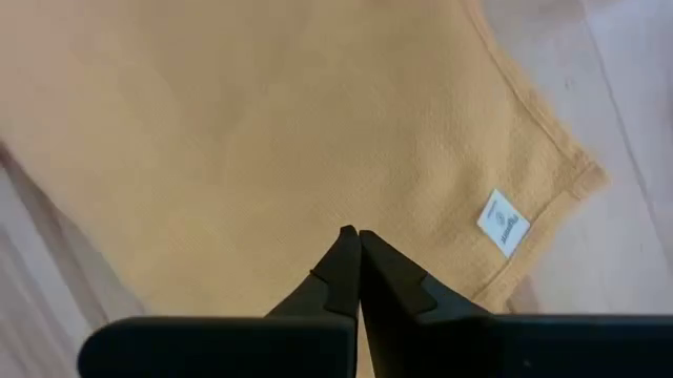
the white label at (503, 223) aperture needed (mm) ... 30
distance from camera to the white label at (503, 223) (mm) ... 197
